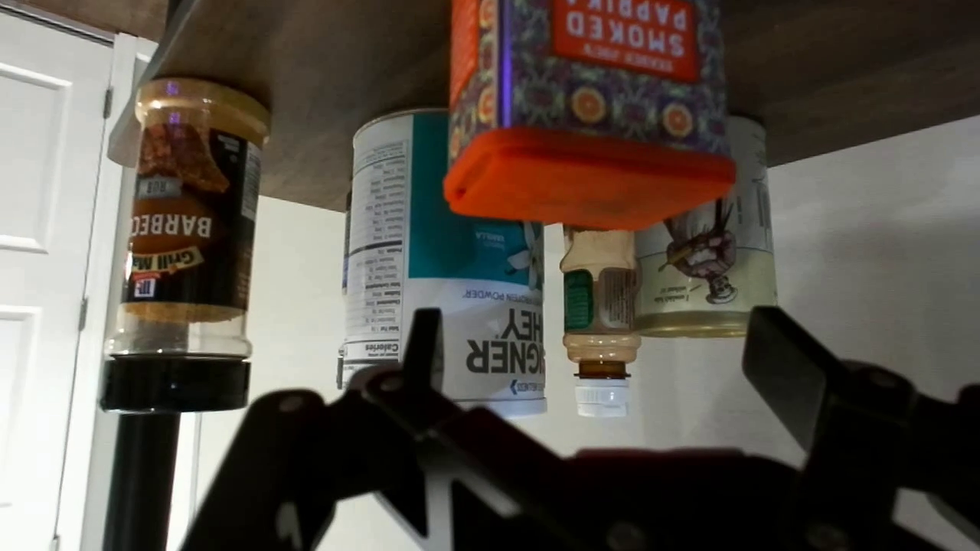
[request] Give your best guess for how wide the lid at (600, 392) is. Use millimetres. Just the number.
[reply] 28
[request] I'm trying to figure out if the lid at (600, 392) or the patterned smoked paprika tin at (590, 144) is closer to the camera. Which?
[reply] patterned smoked paprika tin
